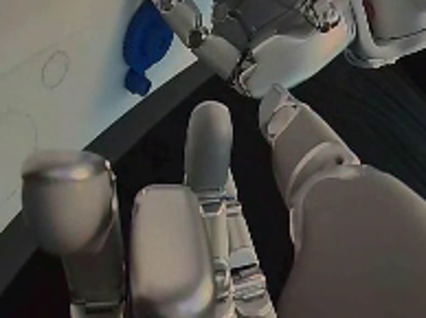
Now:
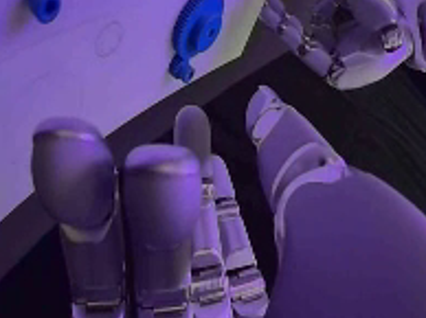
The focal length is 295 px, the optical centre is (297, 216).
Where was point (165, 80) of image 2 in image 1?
[122, 96]
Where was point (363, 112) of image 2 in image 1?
[341, 93]
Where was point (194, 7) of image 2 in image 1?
[141, 19]
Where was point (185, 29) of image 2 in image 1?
[135, 43]
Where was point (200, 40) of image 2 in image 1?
[153, 51]
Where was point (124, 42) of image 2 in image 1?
[71, 69]
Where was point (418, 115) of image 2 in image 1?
[397, 89]
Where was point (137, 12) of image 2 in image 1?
[80, 37]
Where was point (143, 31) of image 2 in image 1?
[91, 54]
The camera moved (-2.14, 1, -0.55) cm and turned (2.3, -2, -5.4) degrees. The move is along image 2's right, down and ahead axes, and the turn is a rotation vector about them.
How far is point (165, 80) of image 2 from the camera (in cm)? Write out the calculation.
Same point in image 1: (122, 96)
Lens distortion: too large to triangulate
Estimated depth: about 27.3 cm
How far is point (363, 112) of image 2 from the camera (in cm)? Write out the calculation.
Same point in image 1: (341, 93)
Lens distortion: too large to triangulate
Estimated depth: about 161.1 cm
